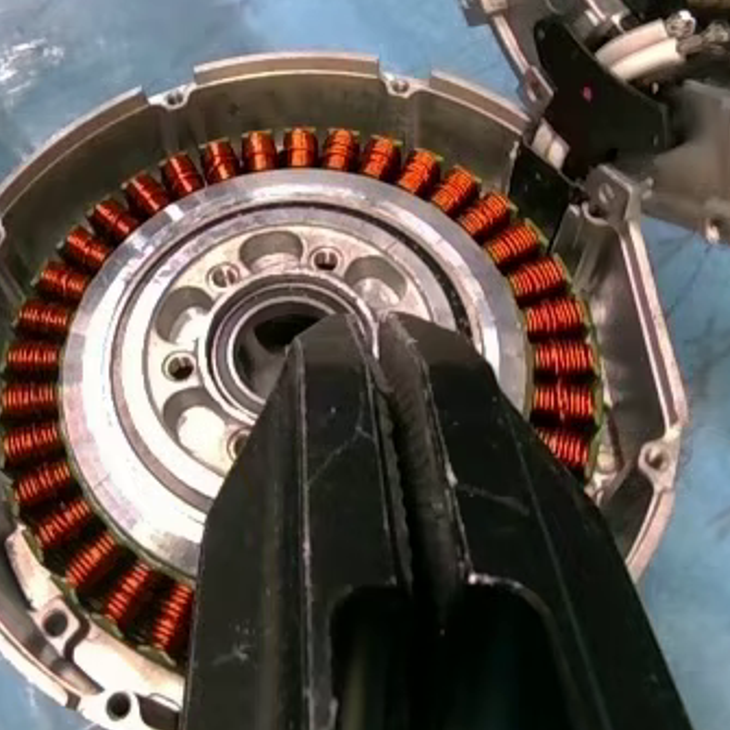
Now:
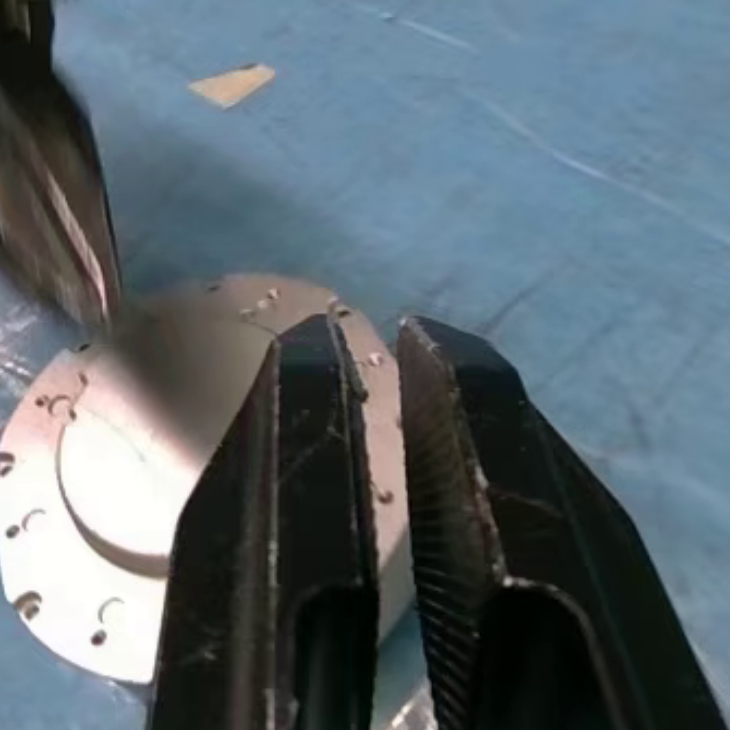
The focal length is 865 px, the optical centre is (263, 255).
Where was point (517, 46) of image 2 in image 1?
out of view
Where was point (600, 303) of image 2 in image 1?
out of view
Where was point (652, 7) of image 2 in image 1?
out of view
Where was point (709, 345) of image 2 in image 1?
out of view
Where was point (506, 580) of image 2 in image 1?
on the gripper
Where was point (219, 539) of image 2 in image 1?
on the gripper
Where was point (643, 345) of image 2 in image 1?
out of view
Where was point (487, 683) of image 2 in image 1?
on the gripper
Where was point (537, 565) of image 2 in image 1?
on the gripper
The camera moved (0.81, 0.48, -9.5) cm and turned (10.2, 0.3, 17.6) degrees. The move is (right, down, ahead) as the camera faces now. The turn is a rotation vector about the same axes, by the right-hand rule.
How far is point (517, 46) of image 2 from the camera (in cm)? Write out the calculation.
Same point in image 1: out of view, so can't triangulate
Estimated depth ≈ 28.9 cm
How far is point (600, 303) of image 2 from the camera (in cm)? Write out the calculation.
Same point in image 1: out of view, so can't triangulate
Estimated depth ≈ 21.8 cm
